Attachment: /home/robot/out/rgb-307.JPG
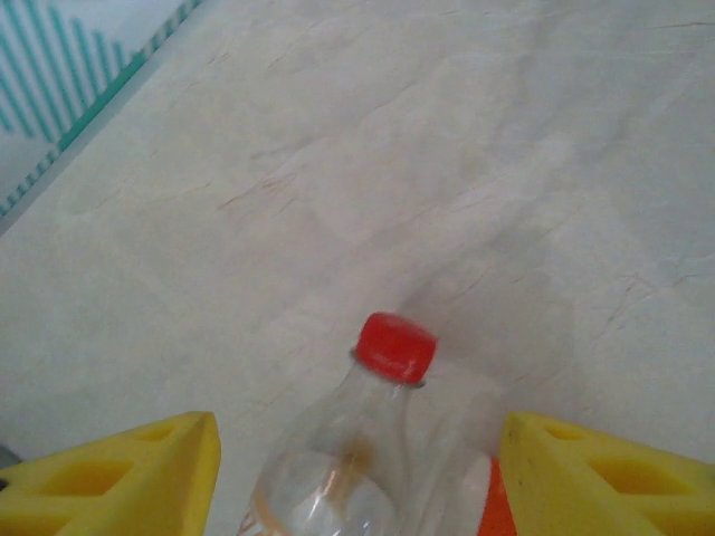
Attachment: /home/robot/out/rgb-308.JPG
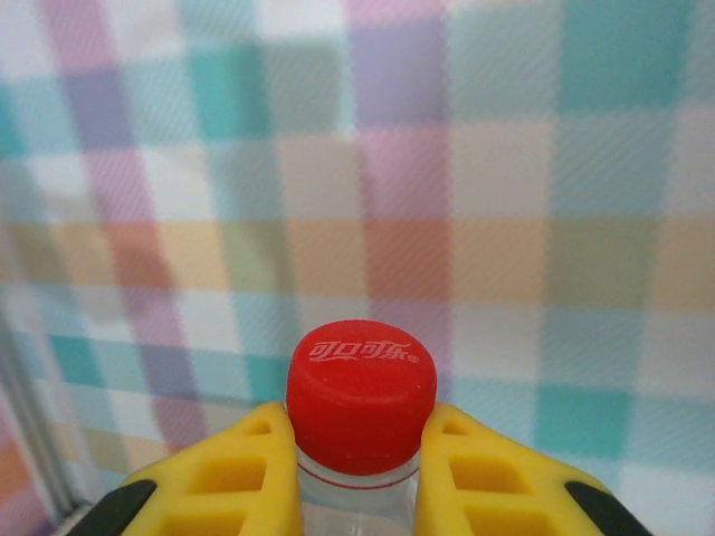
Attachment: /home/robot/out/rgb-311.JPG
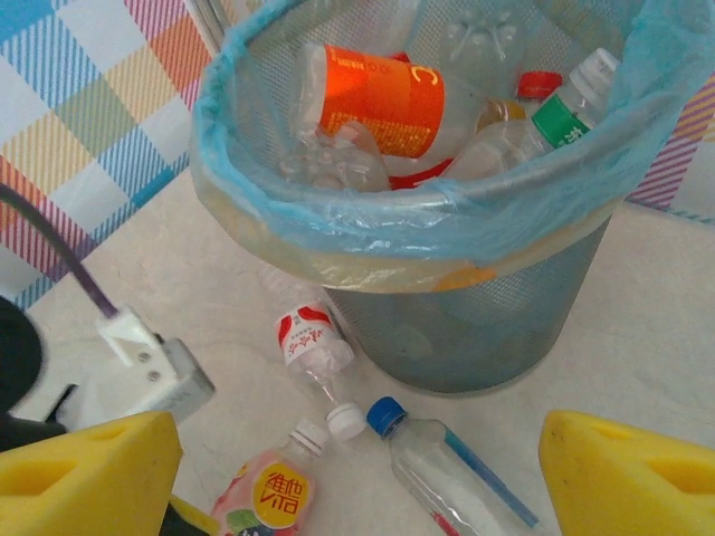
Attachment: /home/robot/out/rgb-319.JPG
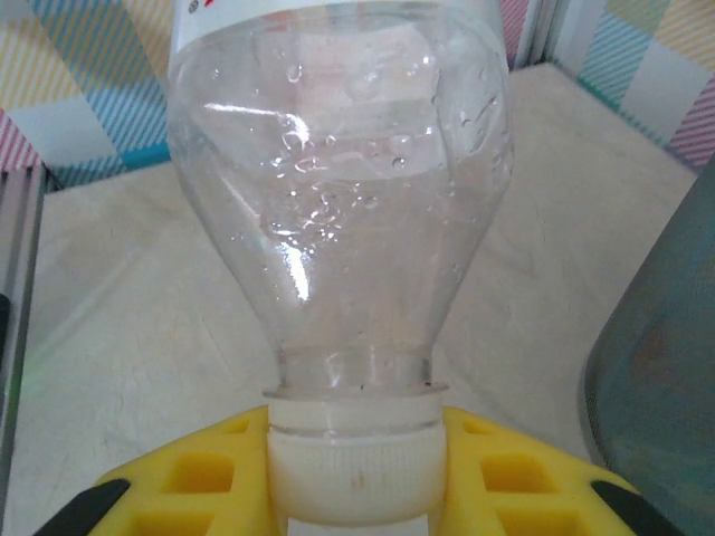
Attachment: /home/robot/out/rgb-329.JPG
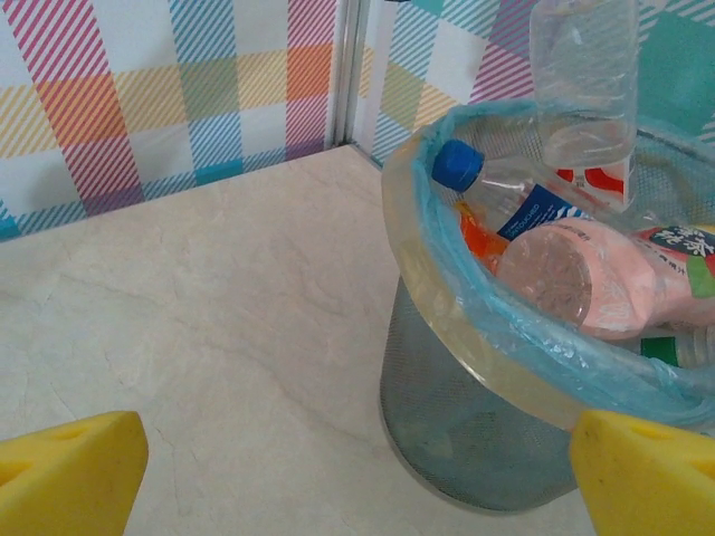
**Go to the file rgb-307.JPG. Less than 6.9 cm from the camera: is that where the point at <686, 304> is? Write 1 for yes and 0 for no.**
0

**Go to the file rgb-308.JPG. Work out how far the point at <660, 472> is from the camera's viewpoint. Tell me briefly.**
Roughly 44.4 cm.

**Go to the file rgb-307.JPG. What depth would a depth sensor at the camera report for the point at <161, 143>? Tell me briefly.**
25.1 cm or so.

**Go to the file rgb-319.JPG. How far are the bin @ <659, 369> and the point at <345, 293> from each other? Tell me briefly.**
Straight line: 21.6 cm.

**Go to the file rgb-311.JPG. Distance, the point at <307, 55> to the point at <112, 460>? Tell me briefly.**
Close to 23.8 cm.

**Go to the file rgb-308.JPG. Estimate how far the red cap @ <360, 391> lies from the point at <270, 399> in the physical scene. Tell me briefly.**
Close to 52.9 cm.

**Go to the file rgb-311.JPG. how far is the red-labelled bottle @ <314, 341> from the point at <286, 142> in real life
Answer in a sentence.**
It comes to 17.5 cm.

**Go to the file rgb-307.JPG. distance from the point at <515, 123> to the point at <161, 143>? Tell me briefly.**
roughly 19.1 cm

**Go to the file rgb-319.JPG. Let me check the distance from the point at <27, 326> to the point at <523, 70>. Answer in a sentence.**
The distance is about 68.8 cm.

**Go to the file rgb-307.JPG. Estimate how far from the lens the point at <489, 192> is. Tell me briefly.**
Maybe 19.2 cm.

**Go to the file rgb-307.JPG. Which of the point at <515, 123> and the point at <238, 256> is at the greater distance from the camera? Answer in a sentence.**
That would be the point at <238, 256>.

